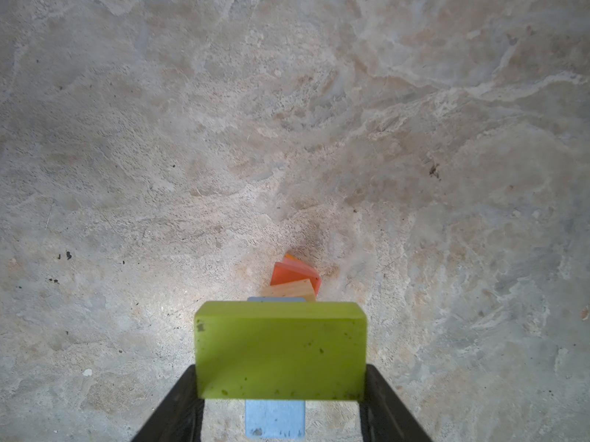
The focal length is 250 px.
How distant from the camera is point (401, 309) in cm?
21.9

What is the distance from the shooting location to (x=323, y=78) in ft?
0.69

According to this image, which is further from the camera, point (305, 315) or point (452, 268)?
point (452, 268)

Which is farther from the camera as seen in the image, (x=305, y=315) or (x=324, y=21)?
(x=324, y=21)

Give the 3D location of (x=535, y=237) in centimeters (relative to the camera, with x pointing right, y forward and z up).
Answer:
(20.2, 22.1, -1.4)

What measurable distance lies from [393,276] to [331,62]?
0.17m

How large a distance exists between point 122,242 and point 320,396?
0.682 feet

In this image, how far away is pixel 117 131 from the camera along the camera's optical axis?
0.21 meters

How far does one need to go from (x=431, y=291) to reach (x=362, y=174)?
11.3 centimetres

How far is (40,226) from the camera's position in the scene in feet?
0.68

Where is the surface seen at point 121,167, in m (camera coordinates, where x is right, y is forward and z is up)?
(-0.149, 0.207, 0.043)

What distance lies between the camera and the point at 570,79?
218mm

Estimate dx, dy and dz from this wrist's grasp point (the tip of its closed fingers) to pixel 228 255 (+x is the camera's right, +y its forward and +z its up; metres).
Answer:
(-0.052, 0.122, 0.028)

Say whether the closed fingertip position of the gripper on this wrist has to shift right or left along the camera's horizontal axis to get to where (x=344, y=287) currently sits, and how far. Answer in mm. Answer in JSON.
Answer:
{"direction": "right", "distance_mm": 49}

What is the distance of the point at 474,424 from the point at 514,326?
0.09 m

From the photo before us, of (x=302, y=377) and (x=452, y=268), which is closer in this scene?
(x=302, y=377)

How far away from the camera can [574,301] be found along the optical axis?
223 mm

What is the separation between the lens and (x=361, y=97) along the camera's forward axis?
21.3 centimetres

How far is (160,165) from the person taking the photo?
208 mm

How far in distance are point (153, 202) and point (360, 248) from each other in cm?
18.2

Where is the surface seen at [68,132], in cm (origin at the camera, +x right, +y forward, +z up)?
(-19.2, 20.5, 7.0)

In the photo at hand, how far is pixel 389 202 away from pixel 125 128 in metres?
0.23

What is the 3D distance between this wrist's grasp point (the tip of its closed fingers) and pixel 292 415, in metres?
0.04

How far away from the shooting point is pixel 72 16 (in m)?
0.20

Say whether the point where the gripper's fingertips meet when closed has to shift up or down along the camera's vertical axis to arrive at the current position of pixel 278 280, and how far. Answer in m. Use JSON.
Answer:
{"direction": "up", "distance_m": 0.021}
